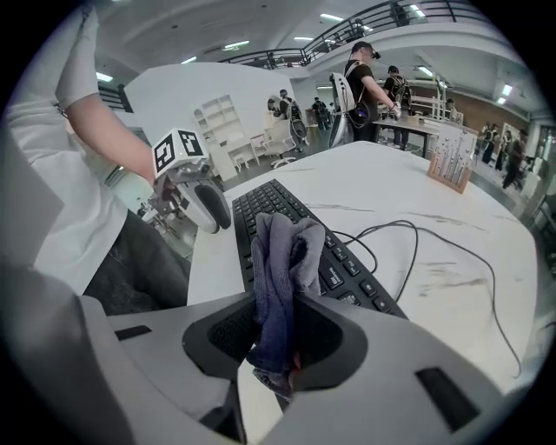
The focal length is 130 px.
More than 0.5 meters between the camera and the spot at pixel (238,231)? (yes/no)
no
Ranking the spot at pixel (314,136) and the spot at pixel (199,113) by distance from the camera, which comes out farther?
the spot at pixel (314,136)
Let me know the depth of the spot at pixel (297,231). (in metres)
0.11 meters
